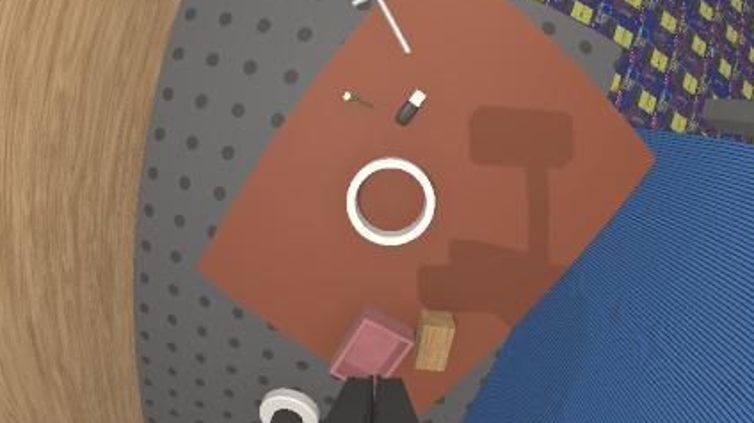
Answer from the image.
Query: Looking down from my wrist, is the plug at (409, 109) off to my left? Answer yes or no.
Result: no
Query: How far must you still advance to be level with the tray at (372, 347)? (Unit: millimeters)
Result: Estimated 299 mm.
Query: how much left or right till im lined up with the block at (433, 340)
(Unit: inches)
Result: 2.0 in to the right to line up with the block at (433, 340).
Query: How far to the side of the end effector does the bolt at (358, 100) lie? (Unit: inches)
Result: Best guess: 1.2 in to the left.
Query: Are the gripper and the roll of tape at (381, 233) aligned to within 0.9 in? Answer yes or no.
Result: no
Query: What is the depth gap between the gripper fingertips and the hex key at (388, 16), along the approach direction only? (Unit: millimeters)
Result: Close to 309 mm.
